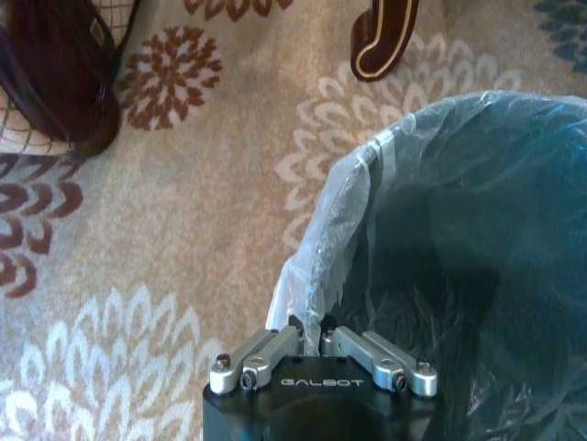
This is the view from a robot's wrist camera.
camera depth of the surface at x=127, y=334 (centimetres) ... 42.5
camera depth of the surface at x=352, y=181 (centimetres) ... 18.5
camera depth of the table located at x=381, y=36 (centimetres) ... 47.7
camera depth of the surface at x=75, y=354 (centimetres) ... 42.3
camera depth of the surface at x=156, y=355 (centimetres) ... 41.1
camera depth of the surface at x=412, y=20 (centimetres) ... 45.7
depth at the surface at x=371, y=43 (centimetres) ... 49.0
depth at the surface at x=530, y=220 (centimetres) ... 23.0
